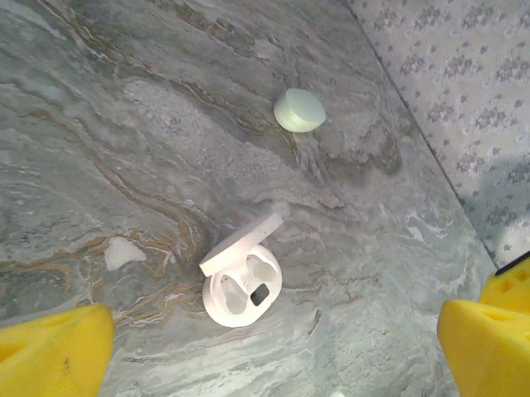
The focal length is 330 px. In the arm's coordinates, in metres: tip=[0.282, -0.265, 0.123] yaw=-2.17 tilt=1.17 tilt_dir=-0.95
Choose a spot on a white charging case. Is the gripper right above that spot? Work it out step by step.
White charging case: at (242, 270)
Where the gripper would land: (139, 361)
Offset right in the image ≈ 0.045 m
Offset up in the image ≈ 0.054 m
Image right, in the arm's axes = (cos(yaw), sin(yaw)) = (cos(-2.17), sin(-2.17)) = (-0.564, -0.826)
Image up, in the arm's axes = (-sin(yaw), cos(yaw)) = (0.826, -0.564)
Move = offset right × image right + offset up × image up = 0.045 × (-0.564, -0.826) + 0.054 × (0.826, -0.564) = (0.019, -0.068) m
Goal = tip + move = (0.282, -0.265) + (0.019, -0.068) = (0.301, -0.333) m
Distance to move = √(0.019² + (-0.068)²) = 0.071 m
Lined up (within 0.02 m)? 0.071 ≥ 0.02, so no
